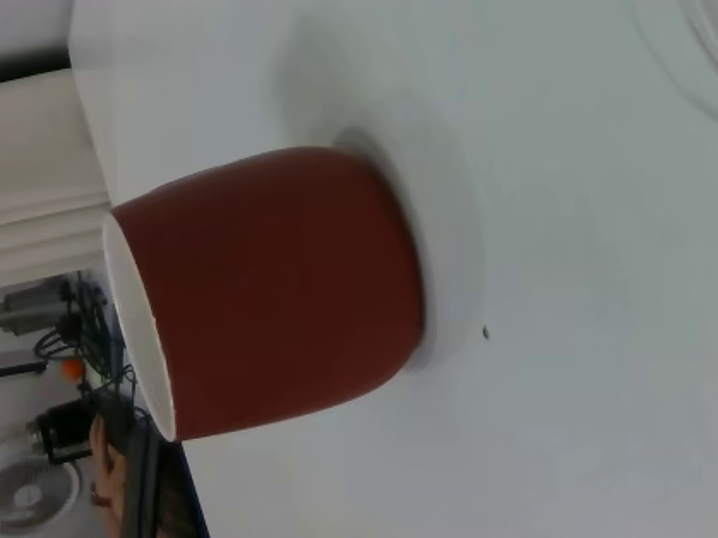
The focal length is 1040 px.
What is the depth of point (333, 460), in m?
0.515
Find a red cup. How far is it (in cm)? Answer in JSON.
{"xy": [266, 271], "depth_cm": 32.9}
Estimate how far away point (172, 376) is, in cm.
31.8
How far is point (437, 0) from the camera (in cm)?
30.0
